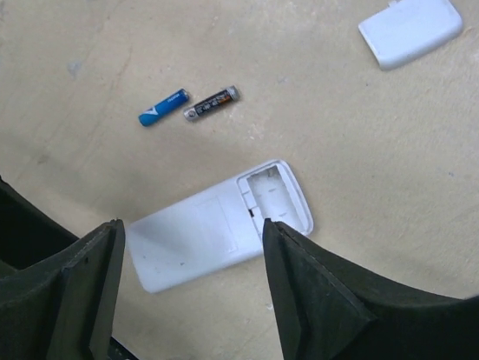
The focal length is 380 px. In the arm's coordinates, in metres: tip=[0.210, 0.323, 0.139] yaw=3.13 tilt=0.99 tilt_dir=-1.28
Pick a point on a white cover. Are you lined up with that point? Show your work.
White cover: pixel (411, 25)
Spot straight below the gripper: (263, 214)
Offset right in the picture ≈ 0.092 m
Offset up in the picture ≈ 0.113 m
Picture right, in the arm's axes = (cos(yaw), sin(yaw)) = (cos(3.13), sin(3.13)) = (-1.000, 0.012)
Picture up, in the arm's axes = (-sin(yaw), cos(yaw)) = (-0.012, -1.000)
Move = offset right × picture right + offset up × picture up = 0.092 × (-1.000, 0.012) + 0.113 × (-0.012, -1.000) = (-0.093, -0.112) m
Target = tip + move = (0.210, 0.323) + (-0.093, -0.112) = (0.117, 0.211) m
Distance to move = √((-0.093)² + (-0.112)²) = 0.146 m
Lined up (within 0.02 m)? 0.146 ≥ 0.02, so no
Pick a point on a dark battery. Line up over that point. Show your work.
Dark battery: pixel (211, 103)
Spot straight below the gripper: (263, 214)
Offset right in the picture ≈ -0.038 m
Offset up in the picture ≈ 0.079 m
Picture right, in the arm's axes = (cos(yaw), sin(yaw)) = (cos(3.13), sin(3.13)) = (-1.000, 0.012)
Picture up, in the arm's axes = (-sin(yaw), cos(yaw)) = (-0.012, -1.000)
Move = offset right × picture right + offset up × picture up = -0.038 × (-1.000, 0.012) + 0.079 × (-0.012, -1.000) = (0.037, -0.079) m
Target = tip + move = (0.210, 0.323) + (0.037, -0.079) = (0.247, 0.244) m
Distance to move = √(0.037² + (-0.079)²) = 0.087 m
Lined up to begin with (within 0.02 m)? 0.087 ≥ 0.02, so no
